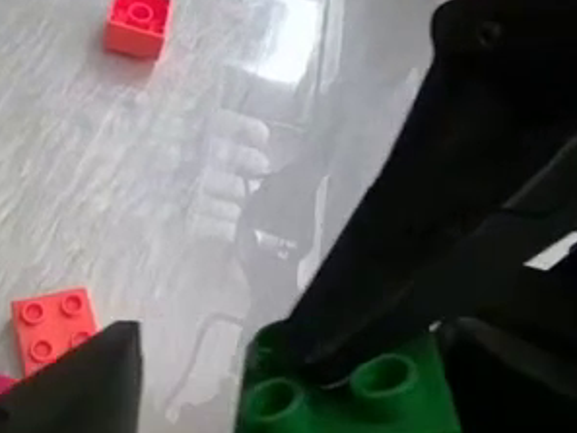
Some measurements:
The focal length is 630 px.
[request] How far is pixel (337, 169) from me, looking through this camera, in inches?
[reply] 14.5
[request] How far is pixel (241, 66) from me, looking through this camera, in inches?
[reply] 14.9
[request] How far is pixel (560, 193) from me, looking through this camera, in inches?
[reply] 3.8
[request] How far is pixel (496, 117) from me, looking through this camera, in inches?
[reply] 4.5
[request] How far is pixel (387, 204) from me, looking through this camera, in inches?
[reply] 4.2
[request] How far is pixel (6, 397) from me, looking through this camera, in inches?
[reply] 2.9
